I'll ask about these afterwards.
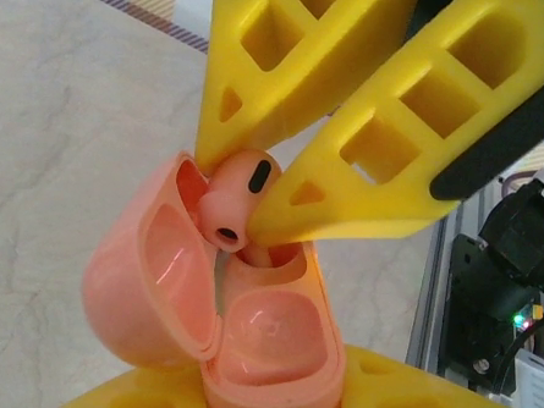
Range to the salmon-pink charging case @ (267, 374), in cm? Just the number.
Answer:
6.8
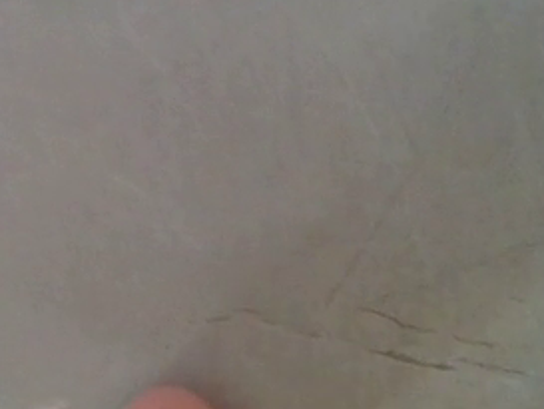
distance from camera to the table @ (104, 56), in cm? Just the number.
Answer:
10.7
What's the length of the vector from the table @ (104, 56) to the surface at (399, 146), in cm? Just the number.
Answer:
4.1
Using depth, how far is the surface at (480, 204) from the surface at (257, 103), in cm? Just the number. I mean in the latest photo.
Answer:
3.0
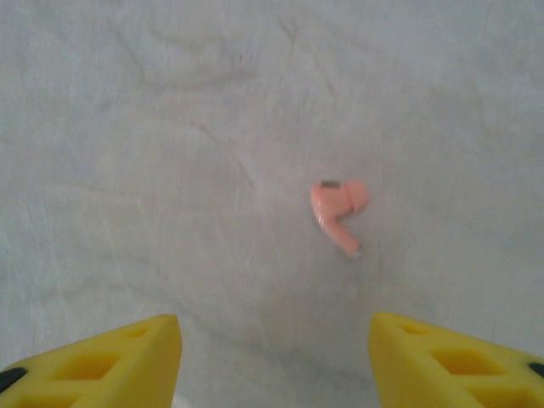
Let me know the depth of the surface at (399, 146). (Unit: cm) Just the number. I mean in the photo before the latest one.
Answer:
10.0
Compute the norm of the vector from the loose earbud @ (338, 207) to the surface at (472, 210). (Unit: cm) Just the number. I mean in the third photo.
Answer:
5.1
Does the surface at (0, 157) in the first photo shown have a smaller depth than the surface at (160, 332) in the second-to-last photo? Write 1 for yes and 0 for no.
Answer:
0
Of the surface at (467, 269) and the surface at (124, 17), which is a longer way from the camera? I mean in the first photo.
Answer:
surface at (124, 17)
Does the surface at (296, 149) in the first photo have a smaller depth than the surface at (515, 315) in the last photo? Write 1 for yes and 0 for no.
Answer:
0
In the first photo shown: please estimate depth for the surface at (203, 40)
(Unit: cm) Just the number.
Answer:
81.9
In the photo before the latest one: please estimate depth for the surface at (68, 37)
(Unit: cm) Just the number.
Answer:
10.8
